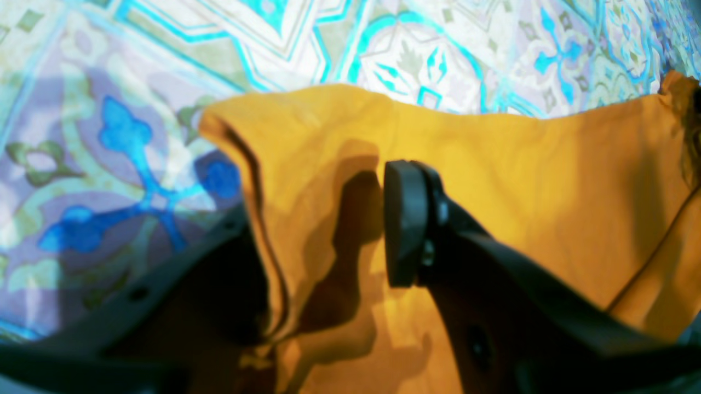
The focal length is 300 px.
Input: Which is closest to the camera between the surface at (426, 58) and the surface at (297, 39)?
a. the surface at (426, 58) b. the surface at (297, 39)
Output: b.
Input: Depth of the surface at (113, 128) from the viewer?
a. 10 centimeters b. 4 centimeters c. 6 centimeters d. 17 centimeters
Output: a.
Input: how far is the surface at (113, 128) from the surface at (134, 148) in real life
a. 2 centimeters b. 1 centimeter
Output: b.
